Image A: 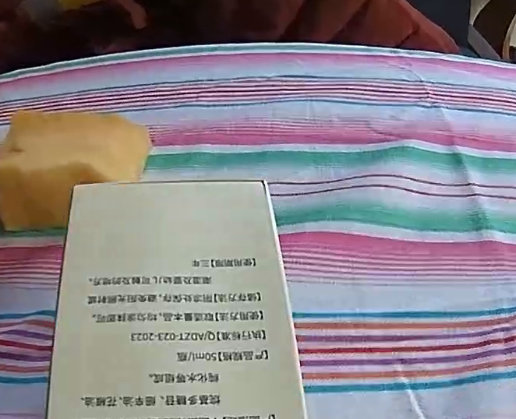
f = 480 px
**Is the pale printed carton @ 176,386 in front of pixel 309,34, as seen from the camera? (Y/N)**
Y

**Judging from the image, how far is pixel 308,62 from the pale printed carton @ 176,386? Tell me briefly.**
Just about 281 millimeters.

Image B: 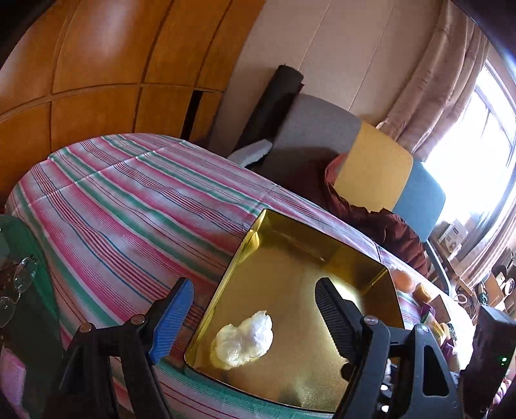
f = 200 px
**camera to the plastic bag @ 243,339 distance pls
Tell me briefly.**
Estimated at 163 millimeters.

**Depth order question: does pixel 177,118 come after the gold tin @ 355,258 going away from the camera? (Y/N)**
Y

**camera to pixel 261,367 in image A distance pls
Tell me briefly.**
Looks like 90 millimeters.

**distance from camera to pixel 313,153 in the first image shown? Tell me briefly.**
Estimated at 254 millimeters.

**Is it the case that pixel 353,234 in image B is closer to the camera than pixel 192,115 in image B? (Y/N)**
Y

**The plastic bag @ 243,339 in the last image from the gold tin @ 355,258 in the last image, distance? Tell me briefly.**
Straight line: 264 millimeters.

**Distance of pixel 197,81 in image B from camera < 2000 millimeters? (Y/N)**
Y

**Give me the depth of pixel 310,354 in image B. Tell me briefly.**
Looks like 200 millimeters.

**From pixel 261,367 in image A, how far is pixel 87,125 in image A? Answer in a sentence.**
It comes to 170 millimeters.

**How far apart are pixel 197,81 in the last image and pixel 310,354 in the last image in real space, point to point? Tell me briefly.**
About 1162 millimeters, straight-line.

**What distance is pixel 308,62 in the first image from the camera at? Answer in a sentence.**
The depth is 325 millimeters.

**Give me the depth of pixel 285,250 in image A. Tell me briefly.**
Looks like 206 millimeters.

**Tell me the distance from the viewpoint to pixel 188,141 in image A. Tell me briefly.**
Maybe 261 millimeters.

